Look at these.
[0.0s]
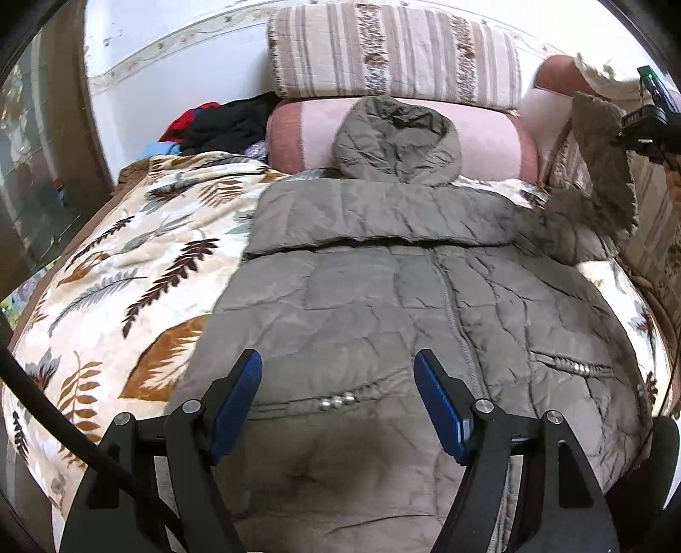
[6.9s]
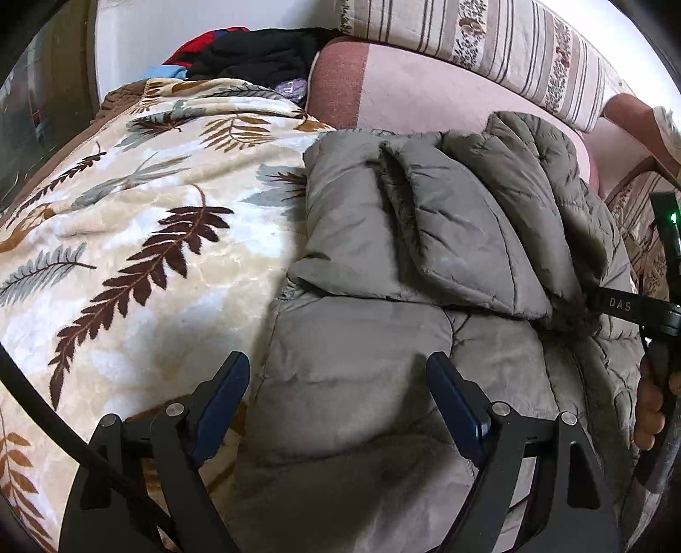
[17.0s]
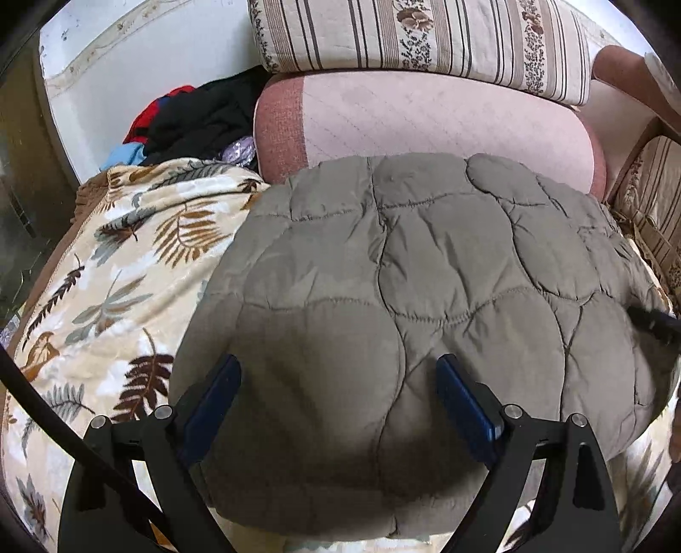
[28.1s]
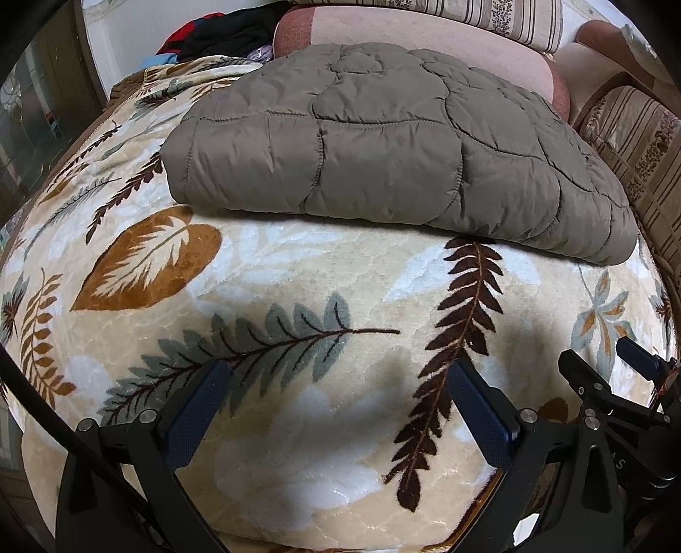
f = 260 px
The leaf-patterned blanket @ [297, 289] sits 7.1 inches from the camera.
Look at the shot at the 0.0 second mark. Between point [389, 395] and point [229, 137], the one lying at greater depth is point [229, 137].
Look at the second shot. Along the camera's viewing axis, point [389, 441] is 3.8 inches out.
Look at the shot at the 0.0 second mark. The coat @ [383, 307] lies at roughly 10.0 inches from the camera.
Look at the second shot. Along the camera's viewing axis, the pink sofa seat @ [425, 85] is 14.3 inches out.
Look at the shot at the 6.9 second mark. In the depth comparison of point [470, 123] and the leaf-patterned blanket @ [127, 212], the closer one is the leaf-patterned blanket @ [127, 212].
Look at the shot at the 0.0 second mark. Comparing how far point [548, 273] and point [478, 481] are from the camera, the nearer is point [478, 481].
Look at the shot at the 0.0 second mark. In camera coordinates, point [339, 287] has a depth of 10.7 inches.
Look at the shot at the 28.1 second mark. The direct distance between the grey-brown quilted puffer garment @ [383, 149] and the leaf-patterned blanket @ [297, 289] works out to 4.4 inches.
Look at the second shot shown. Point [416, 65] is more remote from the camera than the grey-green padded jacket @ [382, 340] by 8.9 inches.
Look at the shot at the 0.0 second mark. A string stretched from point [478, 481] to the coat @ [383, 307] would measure 8.4 inches.
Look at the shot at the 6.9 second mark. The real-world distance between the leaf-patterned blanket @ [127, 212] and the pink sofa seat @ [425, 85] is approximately 19.8 inches.
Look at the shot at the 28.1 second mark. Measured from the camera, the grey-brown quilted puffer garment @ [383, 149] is 5.8 inches away.
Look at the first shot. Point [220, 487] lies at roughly 5.2 inches from the camera.
